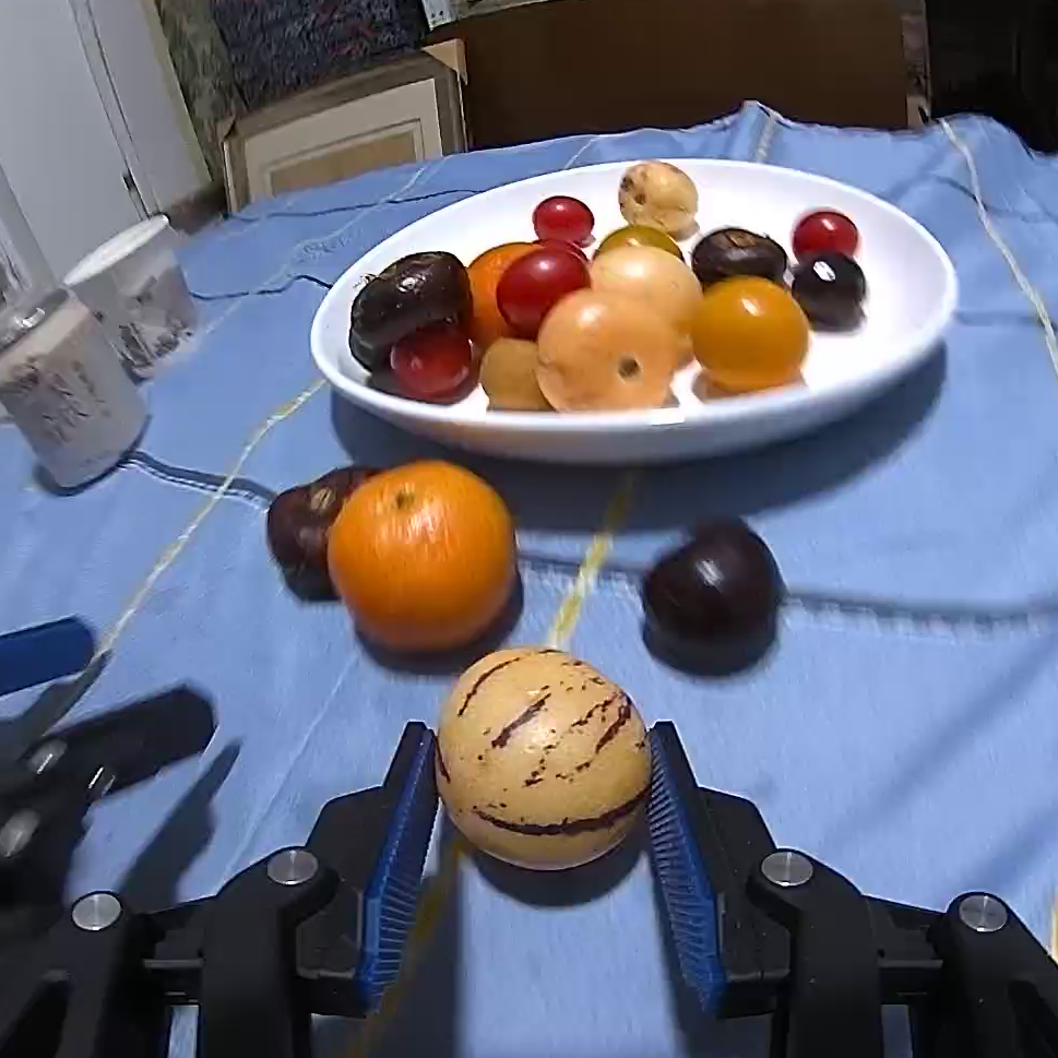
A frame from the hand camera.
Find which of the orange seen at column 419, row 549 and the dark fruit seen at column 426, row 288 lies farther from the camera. Checking the orange seen at column 419, row 549 against the dark fruit seen at column 426, row 288, the farther from the camera turns out to be the dark fruit.
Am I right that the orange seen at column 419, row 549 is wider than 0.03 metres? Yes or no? yes
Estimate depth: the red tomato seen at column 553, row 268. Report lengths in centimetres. The red tomato seen at column 553, row 268 appears at a camera distance of 19.3 centimetres.
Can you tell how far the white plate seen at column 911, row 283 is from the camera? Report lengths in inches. The distance between the lens and the white plate seen at column 911, row 283 is 8.4 inches.
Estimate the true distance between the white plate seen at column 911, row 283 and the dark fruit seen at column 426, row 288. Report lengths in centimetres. The vector from the white plate seen at column 911, row 283 to the dark fruit seen at column 426, row 288 has a length of 18.1 centimetres.
